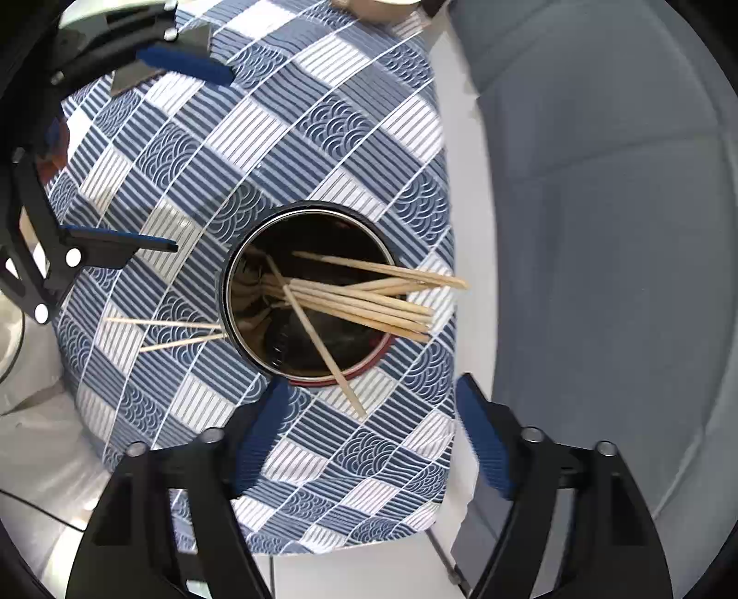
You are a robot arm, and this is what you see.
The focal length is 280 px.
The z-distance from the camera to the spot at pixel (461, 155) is 325 mm.
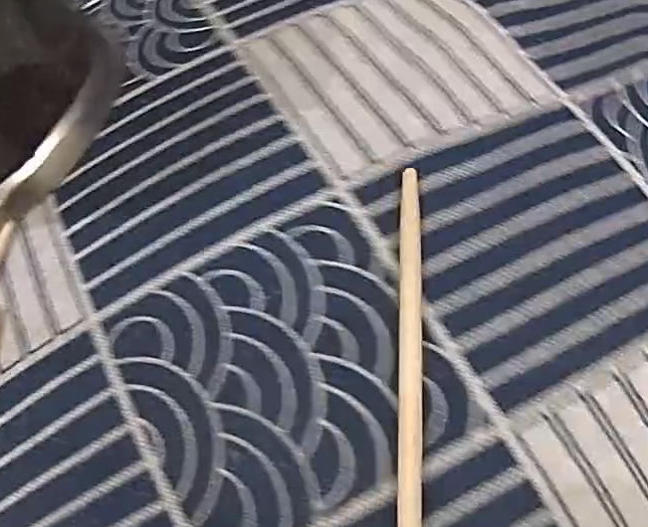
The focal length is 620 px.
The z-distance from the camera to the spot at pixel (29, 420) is 146 mm.
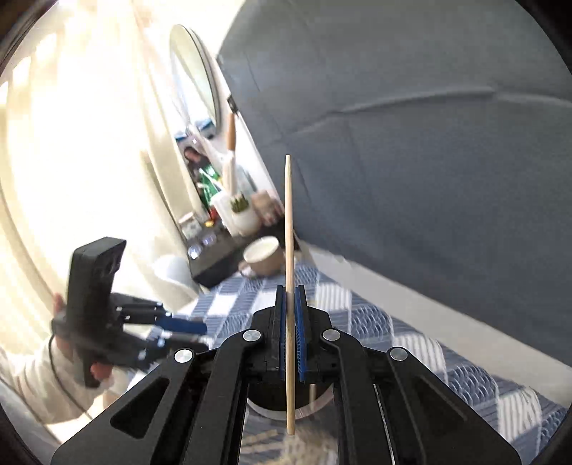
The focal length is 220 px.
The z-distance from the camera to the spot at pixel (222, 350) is 70 mm.
